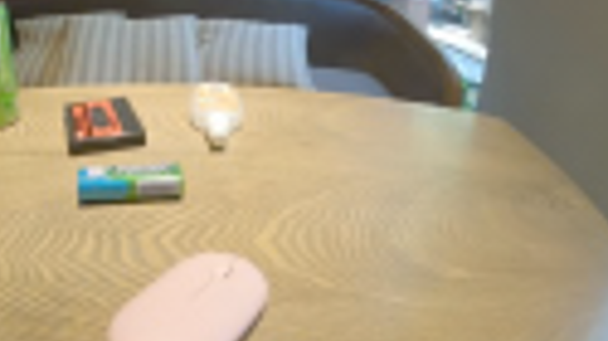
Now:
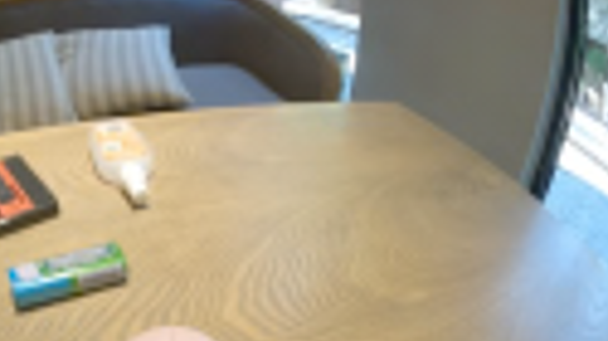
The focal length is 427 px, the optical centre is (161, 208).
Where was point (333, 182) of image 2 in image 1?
[409, 164]
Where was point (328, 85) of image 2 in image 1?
[446, 100]
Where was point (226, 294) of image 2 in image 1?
[265, 226]
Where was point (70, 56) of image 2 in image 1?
[209, 40]
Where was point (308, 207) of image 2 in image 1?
[376, 177]
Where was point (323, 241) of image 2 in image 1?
[379, 206]
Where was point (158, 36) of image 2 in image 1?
[294, 34]
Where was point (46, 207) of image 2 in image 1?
[133, 135]
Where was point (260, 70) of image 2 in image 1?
[390, 80]
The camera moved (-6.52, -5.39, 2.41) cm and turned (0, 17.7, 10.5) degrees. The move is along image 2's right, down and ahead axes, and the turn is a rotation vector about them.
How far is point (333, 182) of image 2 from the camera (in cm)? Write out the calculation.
Match in image 1: (409, 164)
Lens distortion: too large to triangulate
Estimated depth ≈ 42.9 cm
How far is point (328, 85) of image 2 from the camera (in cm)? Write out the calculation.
Match in image 1: (446, 100)
Lens distortion: too large to triangulate
Estimated depth ≈ 105.9 cm
